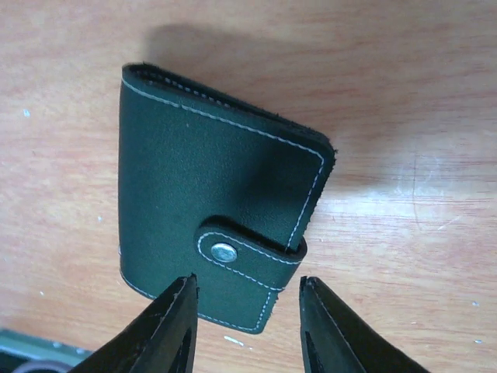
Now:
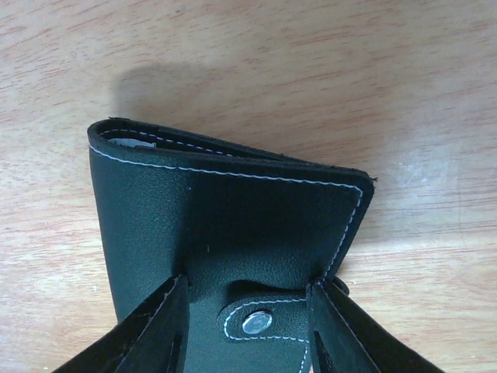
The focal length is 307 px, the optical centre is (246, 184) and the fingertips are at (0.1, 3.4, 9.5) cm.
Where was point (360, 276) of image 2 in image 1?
[327, 234]
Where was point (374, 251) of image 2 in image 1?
[341, 212]
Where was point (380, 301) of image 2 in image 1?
[341, 260]
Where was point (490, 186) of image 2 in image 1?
[441, 165]
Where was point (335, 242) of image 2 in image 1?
[300, 203]
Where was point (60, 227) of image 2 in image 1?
[80, 157]
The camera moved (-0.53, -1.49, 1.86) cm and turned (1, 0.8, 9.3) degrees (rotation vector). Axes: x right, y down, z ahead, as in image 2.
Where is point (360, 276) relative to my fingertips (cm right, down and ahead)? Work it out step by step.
Same point in image 1: (327, 234)
Lens distortion: small
Without the rotation = (327, 234) rotated by (-1, -0.8, -9.3) degrees = (330, 226)
Disparity in y = 226 − 276 = -50 px
Pixels from centre = 226 − 184 = 42 px
Depth = (focal length × move down − pixels from centre × move ahead) ÷ disparity = (307 × (-1.49) − 42 × 1.86) ÷ (-50) = (-457.43 − 78.12) ÷ (-50) = -535.55 ÷ (-50) = 10.7 cm
Right of the camera = (x − centre x) × depth ÷ focal length = (360 − 246) × 10.7 ÷ 307 = 4.0 cm
Down from the camera = (y − centre y) × depth ÷ focal length = (276 − 184) × 10.7 ÷ 307 = 3.2 cm
Offset = (right, down, depth) − fingertips = (4.0, 3.2, 10.7) − (0.1, 3.4, 9.5) = (3.9, -0.2, 1.2) cm
Between the fingers? maybe
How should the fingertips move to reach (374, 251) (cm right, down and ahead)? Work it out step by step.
Same point in image 1: (341, 212)
Lens distortion: small
Without the rotation = (341, 212) rotated by (-1, -0.8, -9.3) degrees = (340, 202)
Disparity in y = 202 − 251 = -49 px
Pixels from centre = 202 − 184 = 18 px
Depth = (focal length × move down − pixels from centre × move ahead) ÷ disparity = (307 × (-1.49) − 18 × 1.86) ÷ (-49) = (-457.43 − 33.48) ÷ (-49) = -490.91 ÷ (-49) = 10.0 cm
Right of the camera = (x − centre x) × depth ÷ focal length = (374 − 246) × 10.0 ÷ 307 = 4.2 cm
Down from the camera = (y − centre y) × depth ÷ focal length = (251 − 184) × 10.0 ÷ 307 = 2.2 cm
Offset = (right, down, depth) − fingertips = (4.2, 2.2, 10.0) − (0.1, 3.4, 9.5) = (4.1, -1.2, 0.5) cm
Between the fingers? maybe
